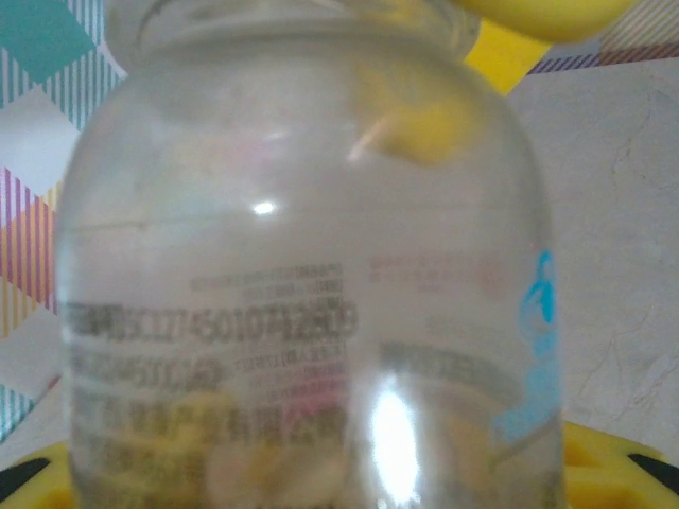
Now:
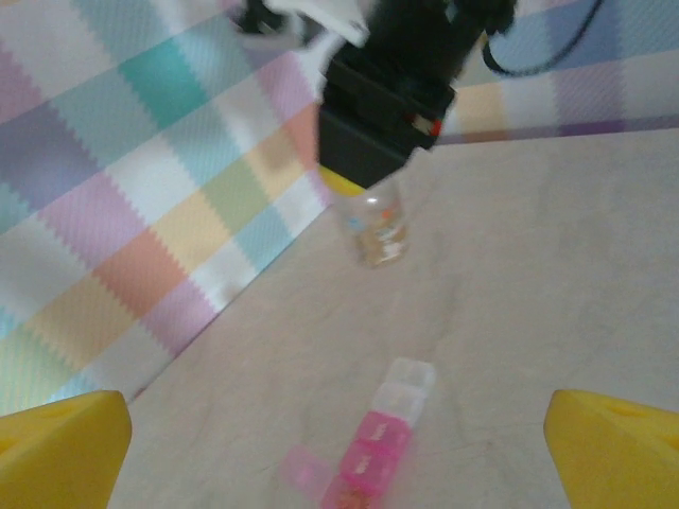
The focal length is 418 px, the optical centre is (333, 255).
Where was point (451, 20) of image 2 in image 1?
moved
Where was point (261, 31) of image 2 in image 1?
moved
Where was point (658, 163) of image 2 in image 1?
[563, 103]
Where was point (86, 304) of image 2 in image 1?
out of view
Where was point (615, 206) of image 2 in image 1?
[528, 146]
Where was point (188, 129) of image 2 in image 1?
[73, 81]
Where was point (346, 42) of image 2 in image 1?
moved
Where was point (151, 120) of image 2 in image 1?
[22, 69]
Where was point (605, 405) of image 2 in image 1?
on the gripper
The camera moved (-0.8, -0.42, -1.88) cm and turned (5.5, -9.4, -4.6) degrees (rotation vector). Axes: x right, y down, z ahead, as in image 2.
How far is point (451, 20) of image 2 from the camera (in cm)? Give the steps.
Same point in image 1: it moved, so can't triangulate
Depth by eye: about 18.3 cm
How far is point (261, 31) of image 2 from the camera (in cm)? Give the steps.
Same point in image 1: it moved, so can't triangulate
Depth by eye: about 21.7 cm
